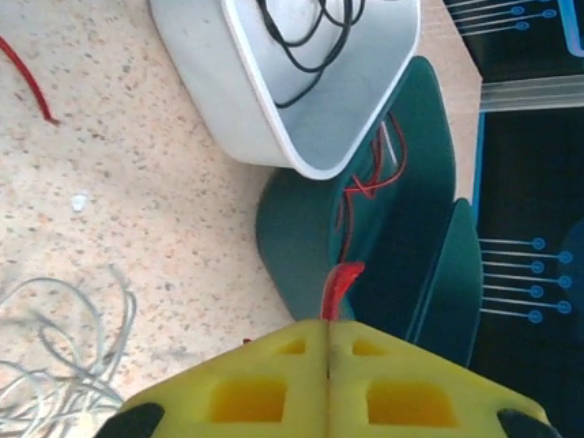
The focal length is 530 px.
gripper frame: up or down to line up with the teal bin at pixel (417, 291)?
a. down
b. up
a
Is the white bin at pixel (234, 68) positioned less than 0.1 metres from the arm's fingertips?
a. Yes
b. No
b
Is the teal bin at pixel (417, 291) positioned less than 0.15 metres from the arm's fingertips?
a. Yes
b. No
b
